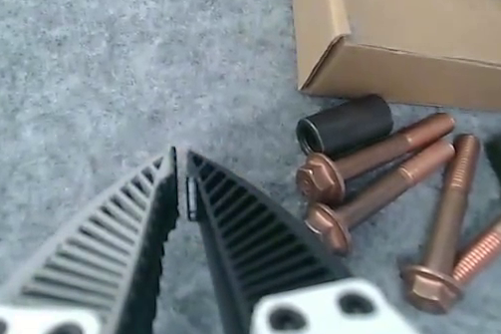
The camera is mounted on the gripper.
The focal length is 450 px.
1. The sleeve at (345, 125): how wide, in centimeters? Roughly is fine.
Around 2 centimeters.
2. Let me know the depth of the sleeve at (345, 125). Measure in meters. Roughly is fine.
Around 0.17 meters.
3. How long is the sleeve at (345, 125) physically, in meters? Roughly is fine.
Around 0.04 meters.
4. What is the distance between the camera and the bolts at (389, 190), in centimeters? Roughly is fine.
Around 17 centimeters.
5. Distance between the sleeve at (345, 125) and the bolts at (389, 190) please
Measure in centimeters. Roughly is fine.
Around 3 centimeters.
